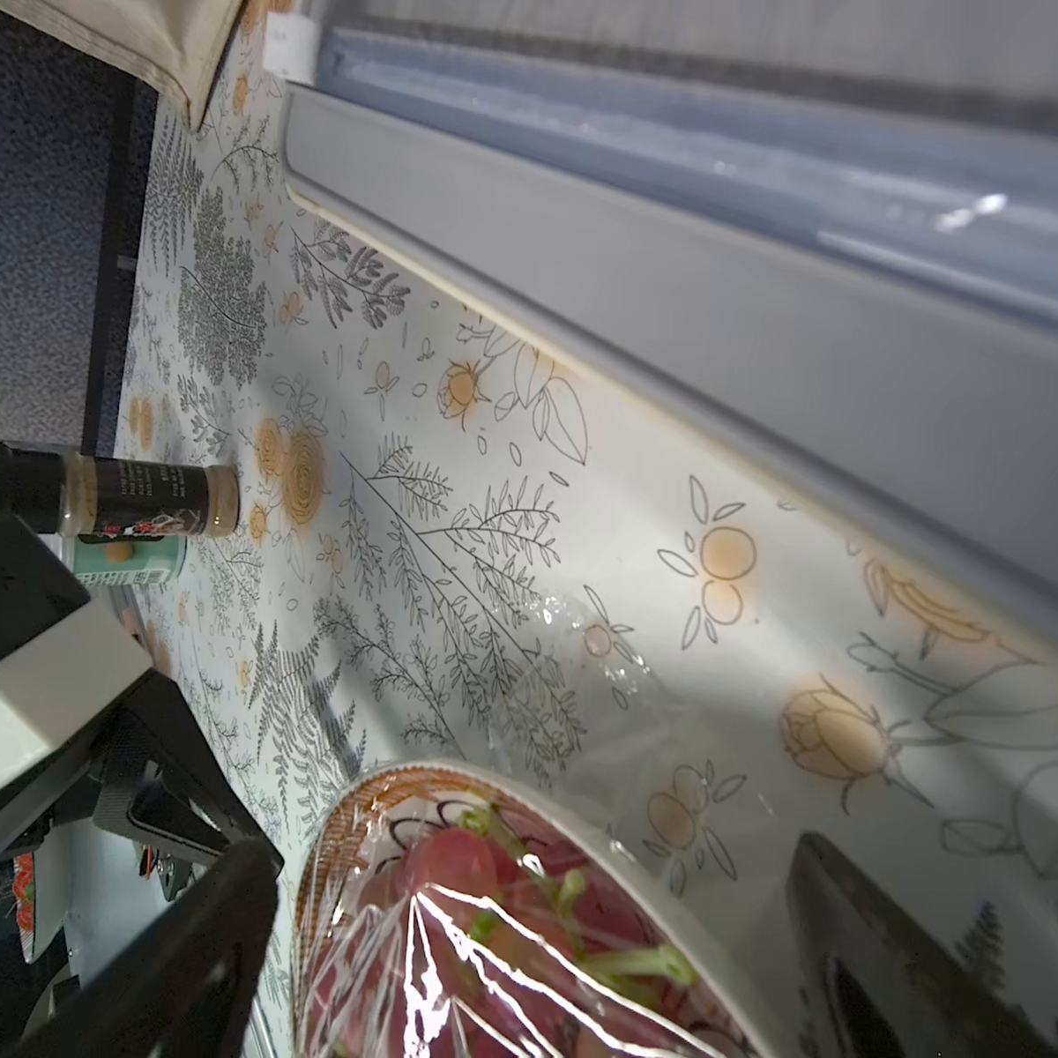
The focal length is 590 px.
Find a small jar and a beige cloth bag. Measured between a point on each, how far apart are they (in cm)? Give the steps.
Small jar: at (92, 497), depth ~ 29.1 cm
Beige cloth bag: at (162, 41), depth ~ 35.4 cm
Offset across the image ~ 25.8 cm
Depth offset = 35.4 - 29.1 = 6.3 cm
Total distance = sqrt(offset across the image**2 + depth offset**2) = sqrt(25.8**2 + 6.3**2) = 26.6 cm
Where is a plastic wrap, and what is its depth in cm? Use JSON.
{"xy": [473, 935], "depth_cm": 12.3}
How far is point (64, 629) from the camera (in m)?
0.128
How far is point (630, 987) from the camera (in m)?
0.103
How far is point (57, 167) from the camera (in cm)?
47.4
